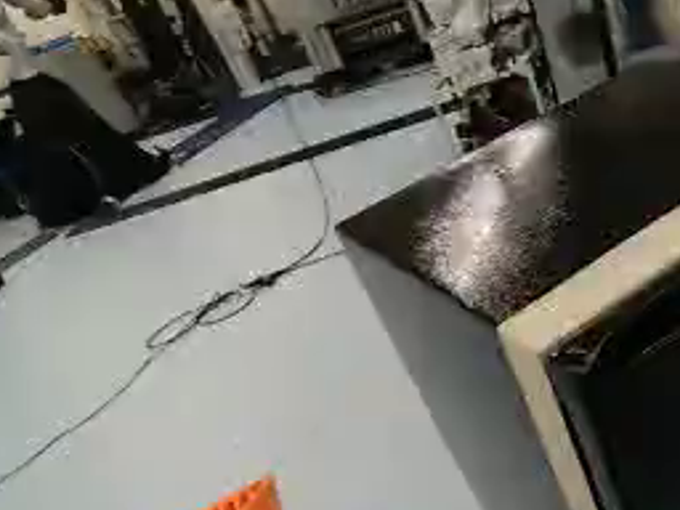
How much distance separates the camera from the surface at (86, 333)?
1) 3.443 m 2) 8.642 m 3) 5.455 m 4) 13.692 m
1

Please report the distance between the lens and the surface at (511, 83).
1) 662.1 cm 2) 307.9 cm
2

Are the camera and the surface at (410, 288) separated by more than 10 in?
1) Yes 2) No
1

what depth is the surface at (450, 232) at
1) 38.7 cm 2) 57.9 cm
2

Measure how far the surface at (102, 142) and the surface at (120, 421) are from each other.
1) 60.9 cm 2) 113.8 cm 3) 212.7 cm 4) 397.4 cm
4

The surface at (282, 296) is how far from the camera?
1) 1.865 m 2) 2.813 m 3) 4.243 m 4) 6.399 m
2

